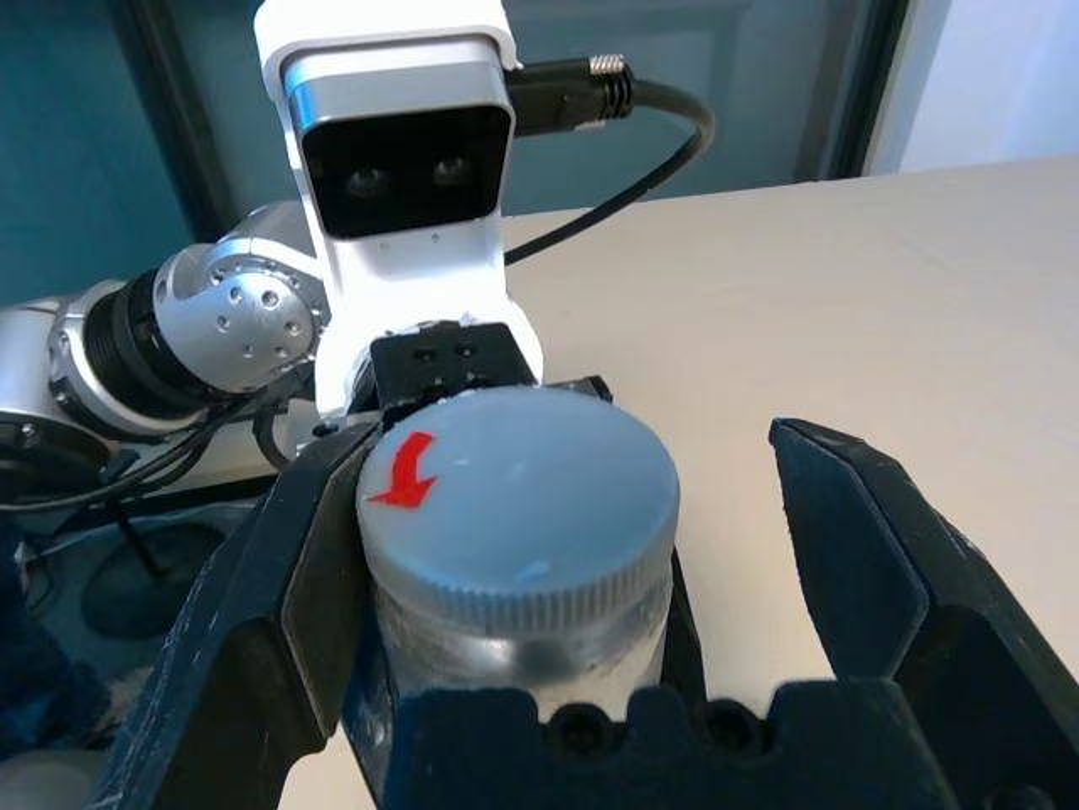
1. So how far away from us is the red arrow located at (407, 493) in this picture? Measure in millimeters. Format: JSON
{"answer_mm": 101}
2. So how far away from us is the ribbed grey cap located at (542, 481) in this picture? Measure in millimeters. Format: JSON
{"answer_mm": 106}
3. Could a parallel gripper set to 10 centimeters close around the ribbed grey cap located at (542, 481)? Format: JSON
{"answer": true}
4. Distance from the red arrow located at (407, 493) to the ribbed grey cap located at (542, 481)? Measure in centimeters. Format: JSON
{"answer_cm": 2.1}
